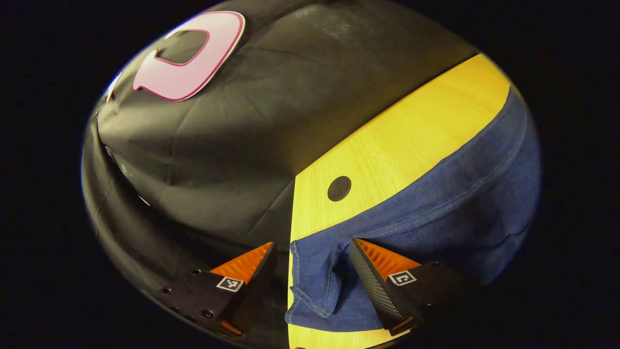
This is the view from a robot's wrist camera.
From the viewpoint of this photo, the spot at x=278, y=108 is 24.6 centimeters away.
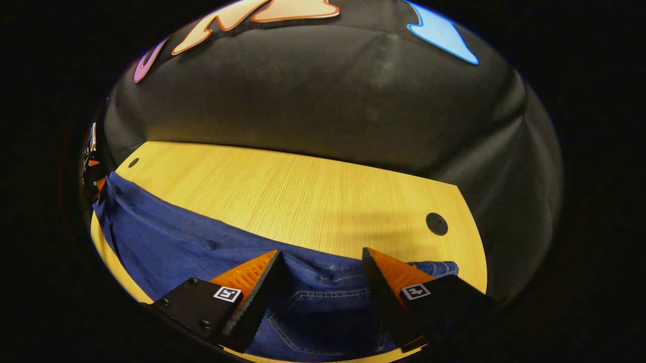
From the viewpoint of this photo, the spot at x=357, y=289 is 13.6 centimeters away.
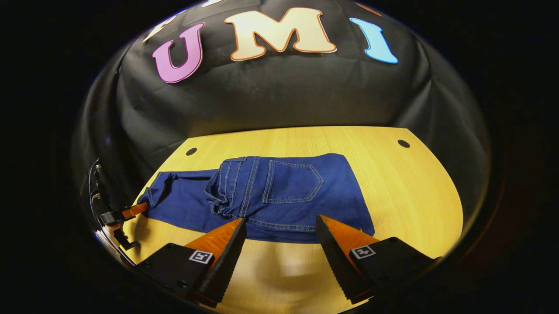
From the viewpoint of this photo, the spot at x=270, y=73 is 40.4 centimeters away.
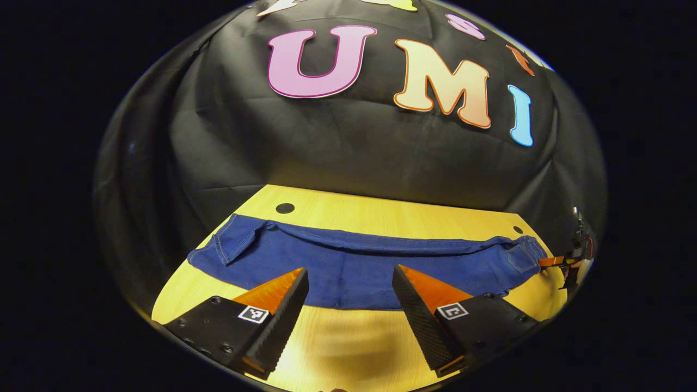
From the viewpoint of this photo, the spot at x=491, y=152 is 34.3 centimeters away.
